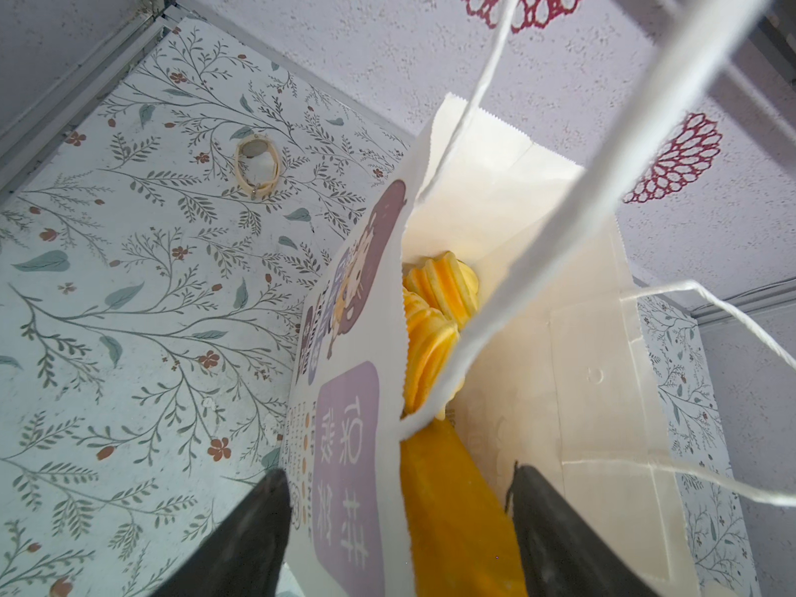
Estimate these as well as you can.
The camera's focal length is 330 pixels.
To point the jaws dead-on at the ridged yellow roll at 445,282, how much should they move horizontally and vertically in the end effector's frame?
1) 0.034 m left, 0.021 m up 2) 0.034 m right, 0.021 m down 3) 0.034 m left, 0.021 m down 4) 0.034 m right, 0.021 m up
2
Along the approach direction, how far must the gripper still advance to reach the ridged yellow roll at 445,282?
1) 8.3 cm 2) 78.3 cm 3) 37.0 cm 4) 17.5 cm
4
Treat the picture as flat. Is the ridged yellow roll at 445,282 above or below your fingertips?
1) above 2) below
1
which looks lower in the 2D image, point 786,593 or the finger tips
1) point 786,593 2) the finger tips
1
